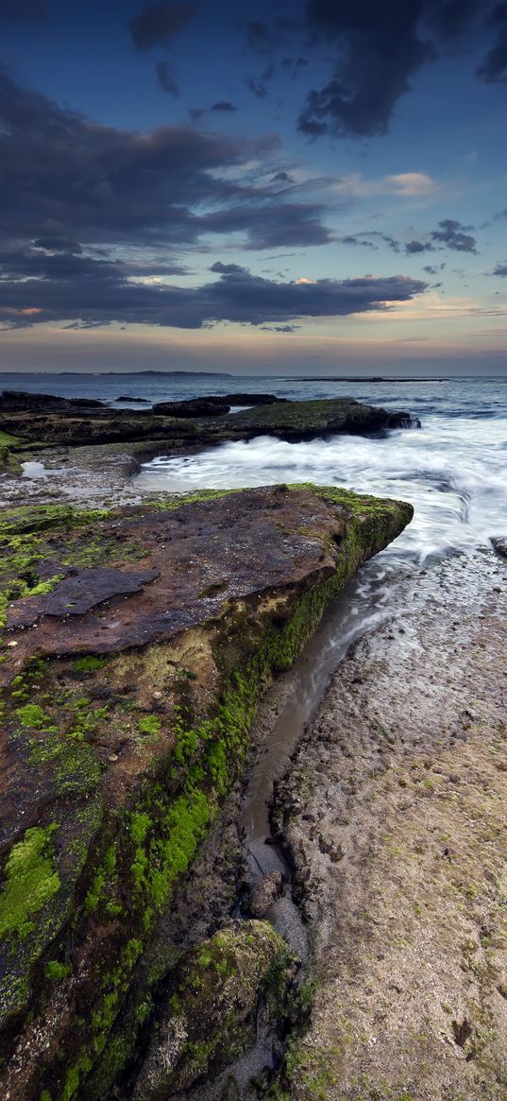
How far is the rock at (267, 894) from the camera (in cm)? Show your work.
Edges: (279, 871), (253, 916)
Physical size ~ 27.9 cm
Apparent size = sqrt((279 - 253)**2 + (916 - 871)**2) = 52 px
Focal length ~ 520 px
Depth = focal length * physical size / apparent size = 520 * 27.9 / 52 = 279.0 cm
